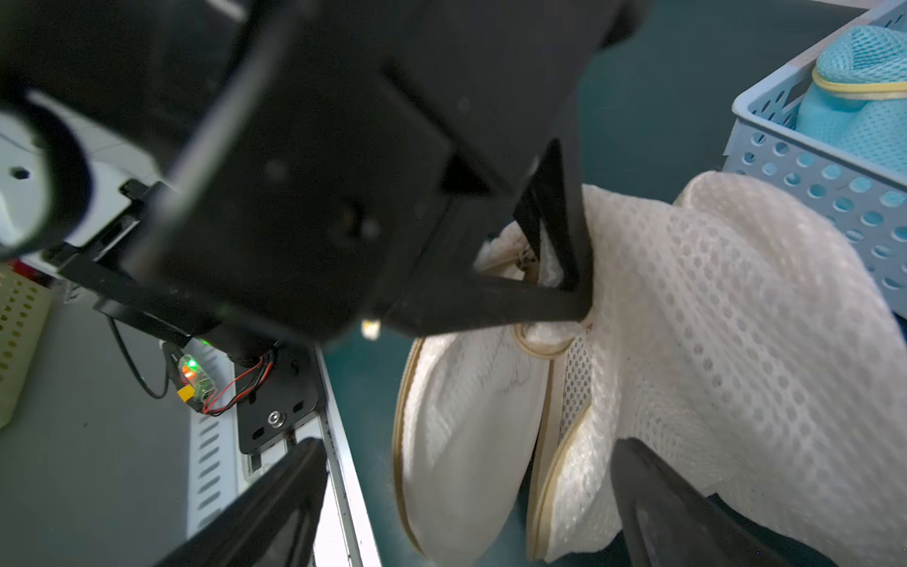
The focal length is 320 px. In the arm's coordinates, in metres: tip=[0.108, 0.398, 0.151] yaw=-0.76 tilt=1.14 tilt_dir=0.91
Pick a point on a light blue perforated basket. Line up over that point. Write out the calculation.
Light blue perforated basket: at (842, 185)
Where the gripper would land: (513, 503)
Error right in the picture ≈ 0.244 m
Error up in the picture ≈ 0.160 m
Picture right, in the arm's axes = (cos(yaw), sin(yaw)) = (cos(-0.76), sin(-0.76)) = (0.725, -0.689)
Picture up, in the arm's axes = (-sin(yaw), cos(yaw)) = (0.689, 0.725)
Move = error right × picture right + error up × picture up = 0.244 × (0.725, -0.689) + 0.160 × (0.689, 0.725) = (0.287, -0.052) m
Target = tip + move = (0.108, 0.398) + (0.287, -0.052) = (0.395, 0.346) m
Distance to move = √(0.287² + (-0.052)²) = 0.292 m
Lined up before the move (within 0.02 m)? 0.292 ≥ 0.02, so no
